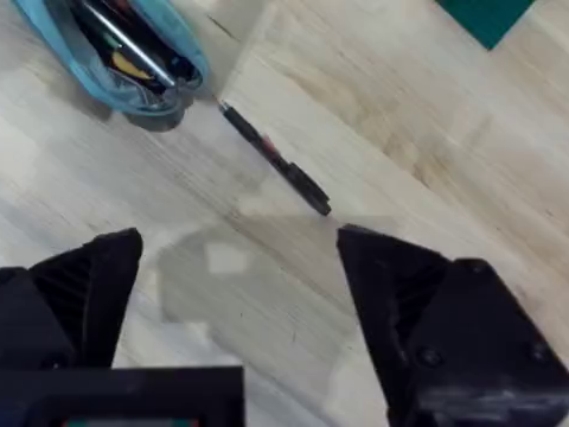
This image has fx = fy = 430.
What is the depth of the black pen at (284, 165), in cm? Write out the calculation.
Physical size: about 13.6 cm
Opposite edges: (221, 102), (330, 211)
Size in pixels = sqrt((330 - 221)^2 + (211 - 102)^2) = 154 px
Depth = focal length * physical size / size in pixels = 430 * 13.6 / 154 = 38.0 cm
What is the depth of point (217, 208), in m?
0.384
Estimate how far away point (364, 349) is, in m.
0.389
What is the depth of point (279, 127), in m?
0.387
